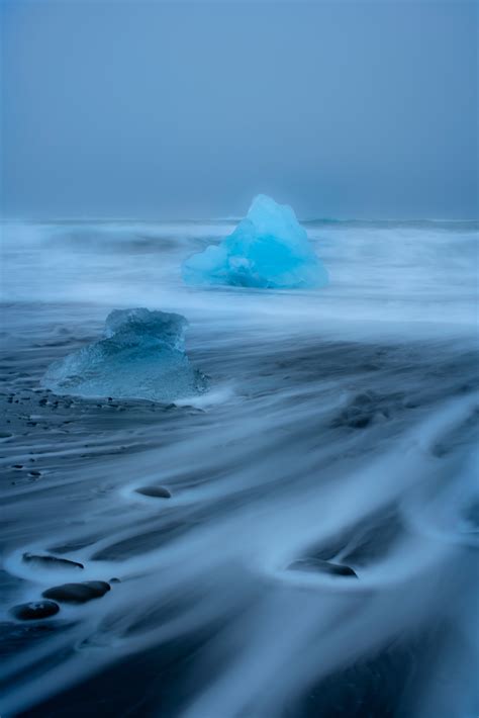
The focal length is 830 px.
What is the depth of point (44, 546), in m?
2.02
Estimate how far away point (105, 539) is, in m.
2.06
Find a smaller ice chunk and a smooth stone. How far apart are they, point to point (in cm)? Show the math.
Smaller ice chunk: at (130, 361), depth: about 343.4 cm
Smooth stone: at (321, 567), depth: about 196.9 cm
Offset across the image: about 80.7 cm
Depth offset = 343.4 - 196.9 = 146.5 cm
Distance = sqrt(offset across the image^2 + depth offset^2) = sqrt(80.7^2 + 146.5^2) = 167.3 cm
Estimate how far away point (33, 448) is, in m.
2.63
